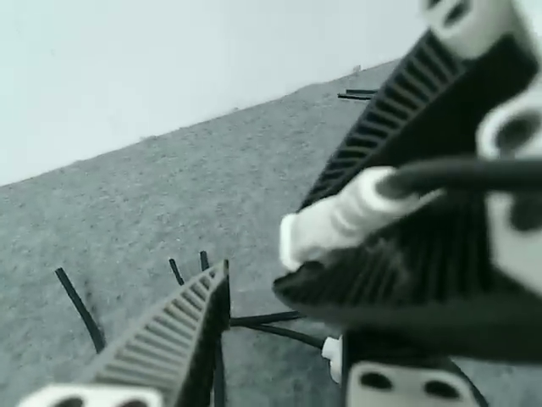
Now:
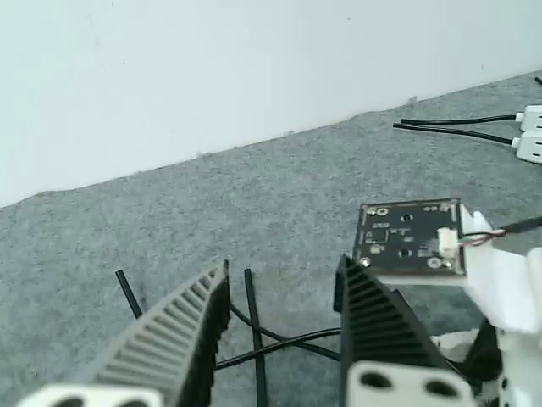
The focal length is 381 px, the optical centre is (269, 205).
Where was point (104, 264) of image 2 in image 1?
[44, 261]
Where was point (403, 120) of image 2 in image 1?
[348, 90]
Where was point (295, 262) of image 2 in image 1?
[245, 241]
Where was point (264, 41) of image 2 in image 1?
[198, 13]
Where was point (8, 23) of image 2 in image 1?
out of view
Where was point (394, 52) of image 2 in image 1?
[334, 21]
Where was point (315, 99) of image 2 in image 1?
[258, 73]
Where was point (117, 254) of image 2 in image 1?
[57, 250]
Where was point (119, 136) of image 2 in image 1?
[50, 124]
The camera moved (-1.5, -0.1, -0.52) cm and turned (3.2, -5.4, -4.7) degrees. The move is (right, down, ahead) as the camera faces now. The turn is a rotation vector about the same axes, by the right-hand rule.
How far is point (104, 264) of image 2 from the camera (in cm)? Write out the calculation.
Match in image 1: (44, 261)
Lens distortion: small
With the camera's turn undone = (44, 261) rotated by (-3.2, 5.4, 4.7) degrees = (84, 263)
Disparity in x = 84 - 104 = -20 px
Pixels from centre = 84 - 269 = -185 px
Depth = (focal length · move right - pixels from centre · move ahead) / disparity = (381 · (-1.5) - (-185) · (-0.52)) / (-20) = (-571.5 - 96.2) / (-20) = -667.7 / (-20) = 33.4 cm
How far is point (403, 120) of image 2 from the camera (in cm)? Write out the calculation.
Match in image 1: (348, 90)
Lens distortion: small
With the camera's turn undone = (348, 90) rotated by (-3.2, 5.4, 4.7) degrees = (393, 119)
Disparity in x = 393 - 403 = -10 px
Pixels from centre = 393 - 269 = 124 px
Depth = (focal length · move right - pixels from centre · move ahead) / disparity = (381 · (-1.5) - 124 · (-0.52)) / (-10) = (-571.5 - (-64.48)) / (-10) = -507.02 / (-10) = 50.7 cm
